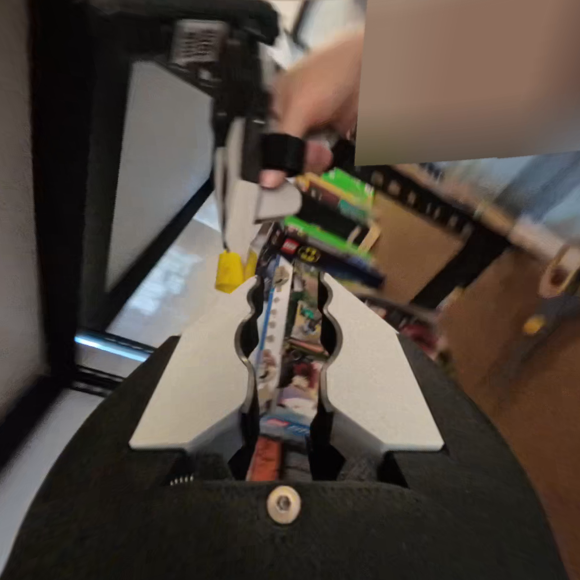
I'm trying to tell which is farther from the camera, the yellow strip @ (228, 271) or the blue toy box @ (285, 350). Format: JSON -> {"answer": "blue toy box"}
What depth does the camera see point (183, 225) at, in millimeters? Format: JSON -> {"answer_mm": 1178}
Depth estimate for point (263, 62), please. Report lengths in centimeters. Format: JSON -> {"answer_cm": 19.6}
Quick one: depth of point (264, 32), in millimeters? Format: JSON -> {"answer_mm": 215}
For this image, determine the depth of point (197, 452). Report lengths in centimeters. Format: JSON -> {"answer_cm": 6.2}
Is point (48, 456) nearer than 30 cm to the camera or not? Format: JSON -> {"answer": false}
